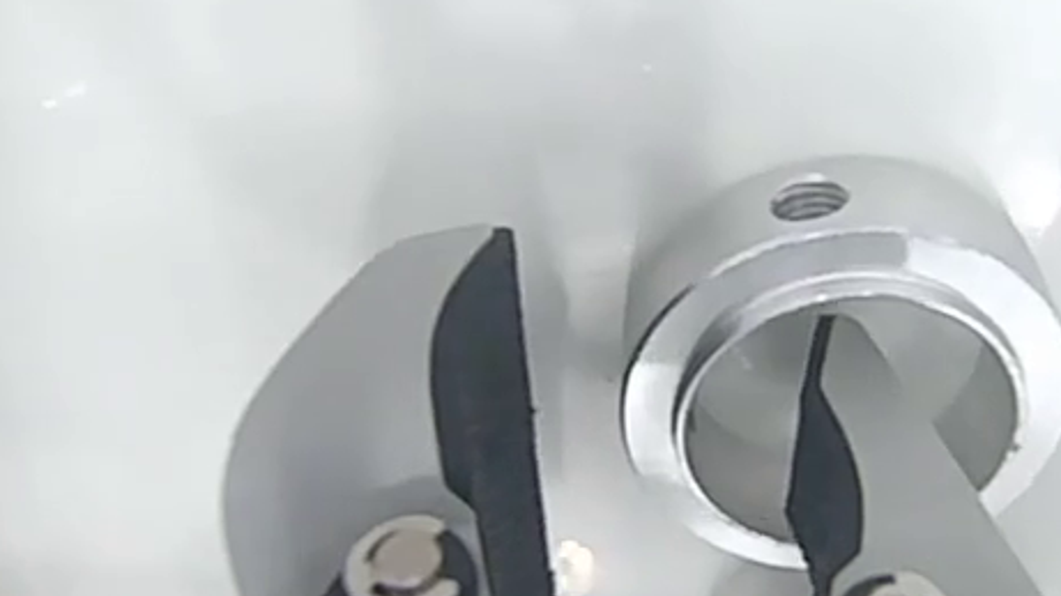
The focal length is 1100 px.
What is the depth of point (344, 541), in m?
0.092
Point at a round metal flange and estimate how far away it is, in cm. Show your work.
Pixel: (898, 247)
Endpoints: (622, 411), (1048, 295)
Span in the image = sqrt((1048 - 622)**2 + (411 - 295)**2) = 442 px
True span ~ 4.7 cm
Depth = focal length * true span / span in the image = 1100 * 4.7 / 442 = 11.7 cm
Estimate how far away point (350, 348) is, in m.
0.097
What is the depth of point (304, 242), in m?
0.122
